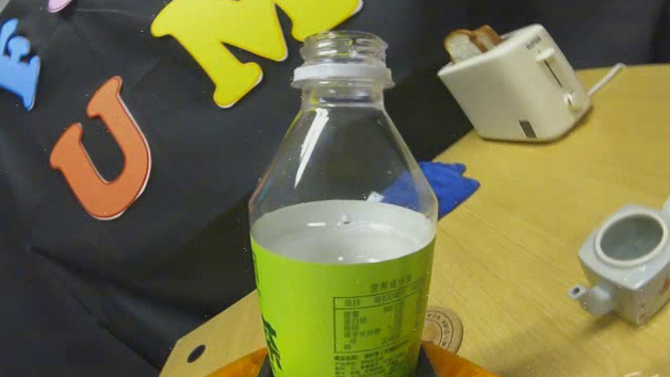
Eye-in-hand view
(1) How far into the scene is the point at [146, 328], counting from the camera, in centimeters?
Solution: Somewhere near 65.8 cm.
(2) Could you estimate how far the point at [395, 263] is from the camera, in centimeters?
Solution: 8.5 cm.
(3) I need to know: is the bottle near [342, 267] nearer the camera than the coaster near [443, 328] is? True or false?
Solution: true
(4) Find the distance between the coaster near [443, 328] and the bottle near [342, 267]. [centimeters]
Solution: About 23.2 cm, straight-line.
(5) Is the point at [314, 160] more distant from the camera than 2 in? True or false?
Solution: true
